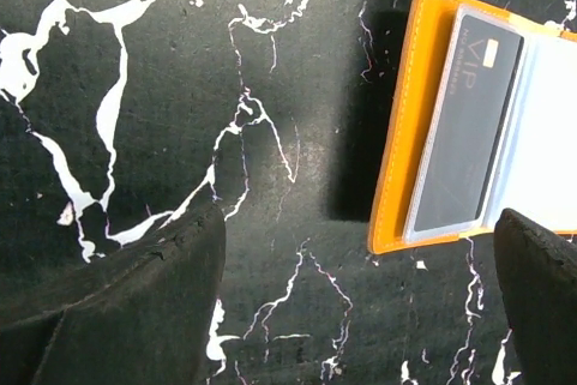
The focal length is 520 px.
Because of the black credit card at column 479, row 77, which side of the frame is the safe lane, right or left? left
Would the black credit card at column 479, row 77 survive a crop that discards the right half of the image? no
